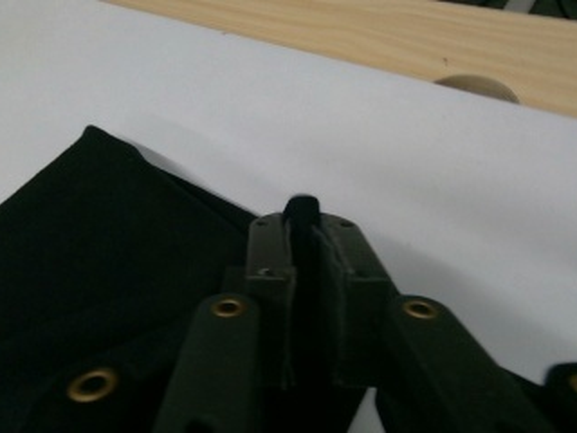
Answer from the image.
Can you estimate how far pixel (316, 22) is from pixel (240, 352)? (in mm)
266
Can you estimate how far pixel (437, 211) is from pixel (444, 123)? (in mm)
47
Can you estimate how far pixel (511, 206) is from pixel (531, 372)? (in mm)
61
